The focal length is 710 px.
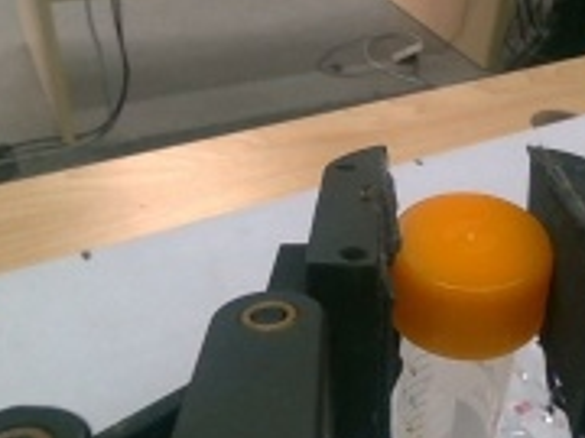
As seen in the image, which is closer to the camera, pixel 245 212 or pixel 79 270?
pixel 79 270

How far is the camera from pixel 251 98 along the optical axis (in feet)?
6.096

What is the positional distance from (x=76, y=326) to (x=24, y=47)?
1951 mm

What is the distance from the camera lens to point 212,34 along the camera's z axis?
7.056 ft

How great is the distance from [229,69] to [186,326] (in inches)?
67.73

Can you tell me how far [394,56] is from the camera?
81.50 inches

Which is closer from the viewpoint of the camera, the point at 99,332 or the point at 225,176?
the point at 99,332

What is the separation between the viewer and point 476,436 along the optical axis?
0.098 meters

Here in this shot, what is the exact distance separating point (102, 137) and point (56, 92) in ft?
0.464

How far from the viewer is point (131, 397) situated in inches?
11.84

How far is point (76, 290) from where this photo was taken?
34.7 centimetres

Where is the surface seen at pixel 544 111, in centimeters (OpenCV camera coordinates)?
(19.7, -8.4, 53.0)

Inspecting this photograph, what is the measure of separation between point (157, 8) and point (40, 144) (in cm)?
78.6

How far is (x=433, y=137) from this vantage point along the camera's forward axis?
498mm

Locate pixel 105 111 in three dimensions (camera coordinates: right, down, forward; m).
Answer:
(-0.447, -0.263, 1.789)

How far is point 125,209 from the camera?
16.81 inches

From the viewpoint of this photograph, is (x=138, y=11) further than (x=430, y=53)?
Yes
